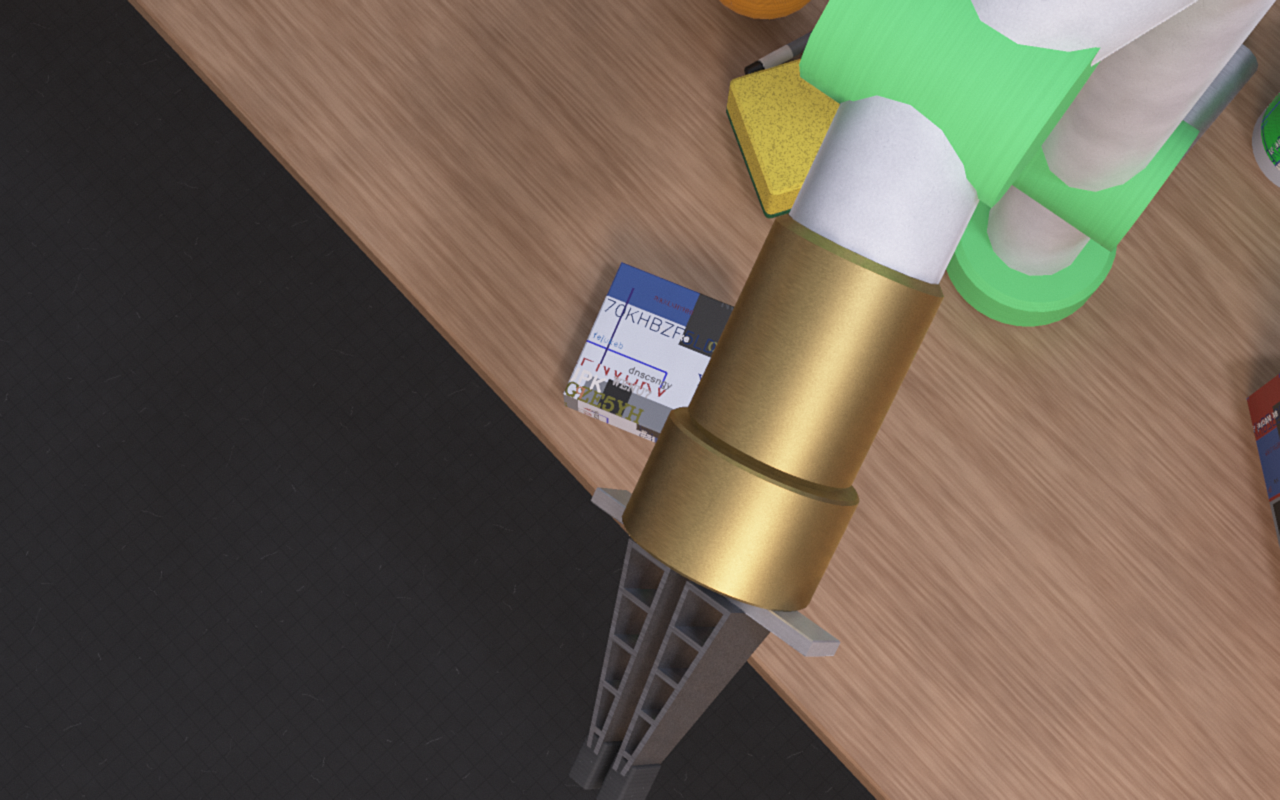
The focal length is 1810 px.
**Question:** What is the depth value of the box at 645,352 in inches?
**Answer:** The depth is 38.3 inches.

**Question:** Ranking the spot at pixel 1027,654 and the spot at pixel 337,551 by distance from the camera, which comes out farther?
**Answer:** The spot at pixel 337,551.

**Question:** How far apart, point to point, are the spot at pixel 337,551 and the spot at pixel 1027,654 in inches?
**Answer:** Somewhere around 43.2 inches.

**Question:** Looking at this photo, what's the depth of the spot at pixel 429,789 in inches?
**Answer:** 73.3 inches.

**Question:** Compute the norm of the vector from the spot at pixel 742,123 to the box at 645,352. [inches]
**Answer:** They're about 5.6 inches apart.

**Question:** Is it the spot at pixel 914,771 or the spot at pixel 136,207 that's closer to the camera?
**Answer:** The spot at pixel 914,771 is in front.

